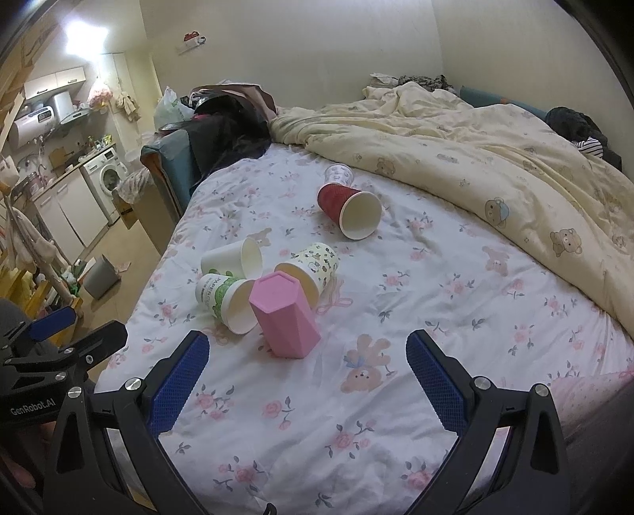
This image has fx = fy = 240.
So how much further back is point (104, 304) than point (168, 412), then (centimetres)? Reply in plain English.
Answer: Along the optical axis, point (104, 304) is offset behind point (168, 412) by 106.2 centimeters.
Along the camera's optical axis, how much farther is point (269, 146) than point (435, 212) (centimetres)? Reply in plain English.
Answer: Seen from the camera, point (269, 146) lies further off than point (435, 212) by about 54.3 centimeters.
Estimate the real-world distance between point (104, 304) and point (168, 412). Report lengths in centimetres. Reply in plain English.
Answer: Point (104, 304) and point (168, 412) are 163.3 centimeters apart.
